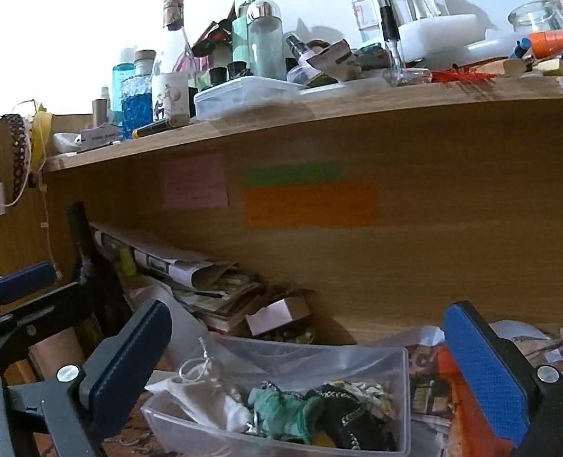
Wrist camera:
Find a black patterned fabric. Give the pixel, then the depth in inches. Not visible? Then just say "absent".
[360, 424], 9.7 inches
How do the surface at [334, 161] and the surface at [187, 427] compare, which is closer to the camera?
the surface at [187, 427]
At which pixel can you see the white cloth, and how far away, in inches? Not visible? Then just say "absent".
[204, 402], 11.1 inches
